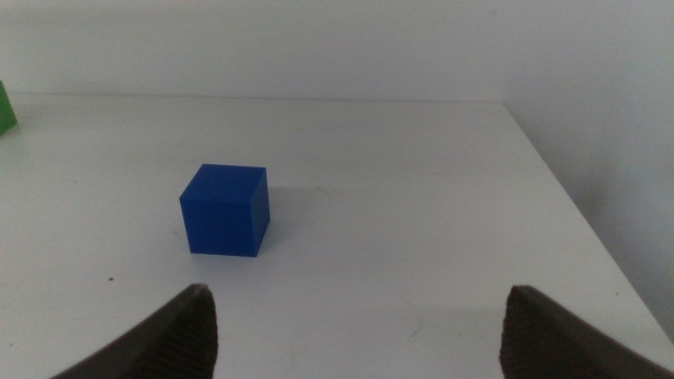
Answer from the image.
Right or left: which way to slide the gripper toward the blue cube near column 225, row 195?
left
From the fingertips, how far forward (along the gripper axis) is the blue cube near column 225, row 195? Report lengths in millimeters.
217
